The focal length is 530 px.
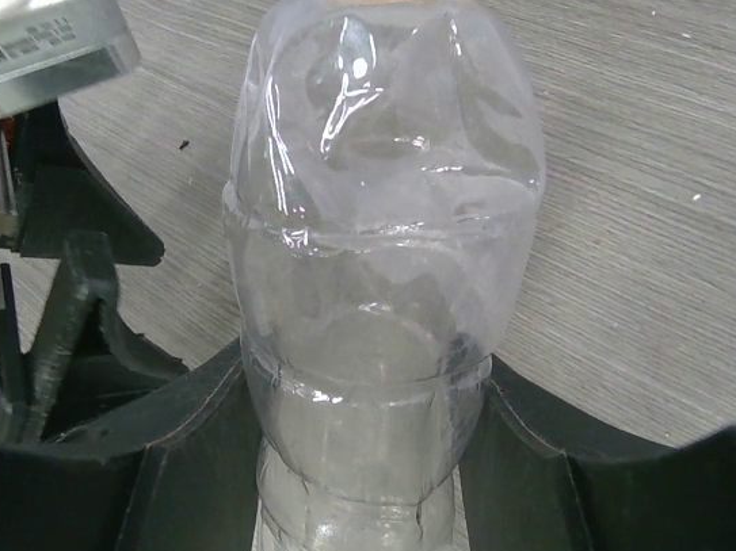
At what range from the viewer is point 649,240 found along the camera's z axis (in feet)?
0.813

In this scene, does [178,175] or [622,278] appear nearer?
[622,278]

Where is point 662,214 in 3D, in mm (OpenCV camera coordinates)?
(140, -29, 250)

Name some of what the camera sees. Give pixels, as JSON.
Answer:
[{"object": "clear ribbed plastic bottle", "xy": [384, 198]}]

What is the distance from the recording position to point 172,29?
1.222 ft

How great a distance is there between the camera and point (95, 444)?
2.75 inches

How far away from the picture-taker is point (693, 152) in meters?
0.254

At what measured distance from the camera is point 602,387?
0.773 feet

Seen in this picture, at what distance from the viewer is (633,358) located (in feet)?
0.773

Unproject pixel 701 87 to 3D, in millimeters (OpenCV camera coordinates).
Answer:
(167, -94, 261)

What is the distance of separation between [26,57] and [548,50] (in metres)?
0.256

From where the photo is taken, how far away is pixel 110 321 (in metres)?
0.145

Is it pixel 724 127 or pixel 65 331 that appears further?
pixel 724 127

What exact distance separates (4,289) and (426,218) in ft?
0.480

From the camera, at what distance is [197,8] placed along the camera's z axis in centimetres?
37.2

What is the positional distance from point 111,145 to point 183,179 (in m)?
0.068

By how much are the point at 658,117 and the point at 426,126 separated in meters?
0.196

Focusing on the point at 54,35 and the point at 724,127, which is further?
the point at 724,127
